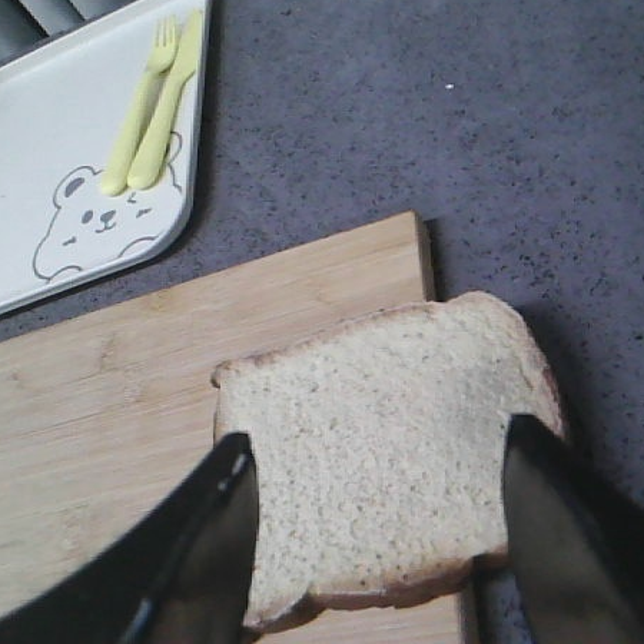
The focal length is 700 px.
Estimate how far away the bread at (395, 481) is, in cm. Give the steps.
Physical size ~ 10.7 cm
Opposite edges: (364, 317), (419, 601)
Size in the image = sqrt((419 - 364)**2 + (601 - 317)**2) = 289 px
Distance = focal length * physical size / size in the image = 700 * 10.7 / 289 = 25.9 cm
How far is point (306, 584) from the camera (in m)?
0.24
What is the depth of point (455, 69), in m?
0.39
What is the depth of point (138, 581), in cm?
7.2
